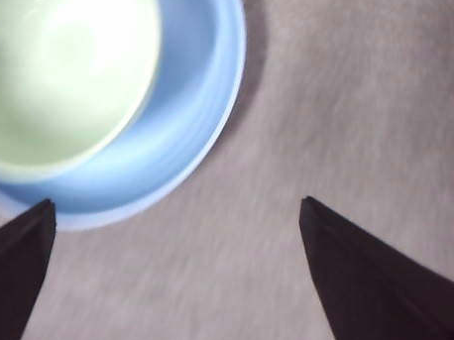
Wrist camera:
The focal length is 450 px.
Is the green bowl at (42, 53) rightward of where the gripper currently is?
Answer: no
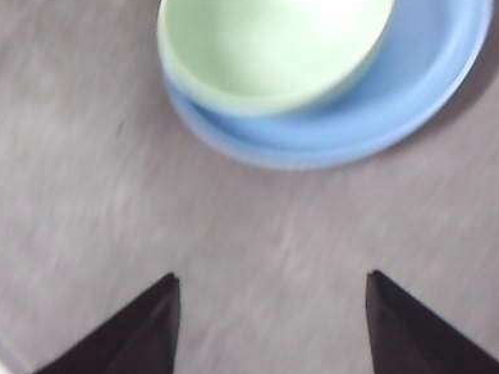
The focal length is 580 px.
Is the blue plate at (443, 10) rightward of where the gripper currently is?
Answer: yes
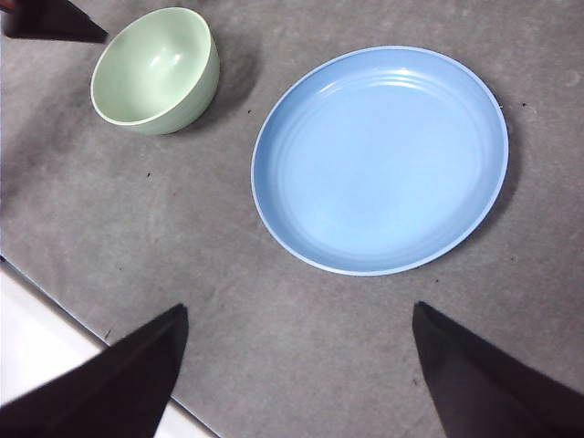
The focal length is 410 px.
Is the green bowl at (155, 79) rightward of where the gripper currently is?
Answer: no
